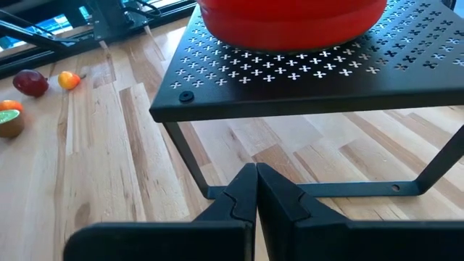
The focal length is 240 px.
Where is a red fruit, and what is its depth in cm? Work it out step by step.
Pixel: (30, 80)
Opposite edges: (25, 93), (36, 71)
Span in the image = √((36 − 25)² + (93 − 71)²) = 25 px
True span ≈ 4.6 cm
Distance from the camera = focal length × true span / span in the image = 240 × 4.6 / 25 = 44.2 cm
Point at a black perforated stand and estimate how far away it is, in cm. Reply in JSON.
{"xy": [394, 69], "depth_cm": 14.1}
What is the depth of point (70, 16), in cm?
76.0
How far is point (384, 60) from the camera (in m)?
0.15
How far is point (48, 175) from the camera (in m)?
0.30
